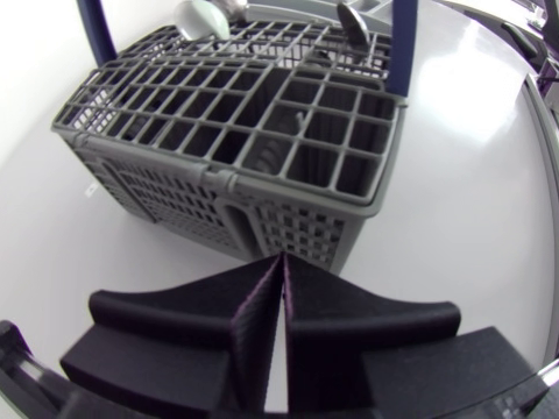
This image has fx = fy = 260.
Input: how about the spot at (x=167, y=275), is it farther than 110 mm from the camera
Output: Yep
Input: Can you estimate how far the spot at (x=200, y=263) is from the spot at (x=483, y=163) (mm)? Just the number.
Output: 304
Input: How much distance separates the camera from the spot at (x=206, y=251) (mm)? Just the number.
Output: 208
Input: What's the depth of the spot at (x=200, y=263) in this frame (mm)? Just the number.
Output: 203
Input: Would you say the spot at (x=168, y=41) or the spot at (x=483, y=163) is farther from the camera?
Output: spot at (x=483, y=163)
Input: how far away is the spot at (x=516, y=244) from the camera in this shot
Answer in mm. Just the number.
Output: 176
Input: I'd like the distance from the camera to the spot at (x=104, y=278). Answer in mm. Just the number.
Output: 201
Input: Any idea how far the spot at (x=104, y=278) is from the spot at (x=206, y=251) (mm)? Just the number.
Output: 108
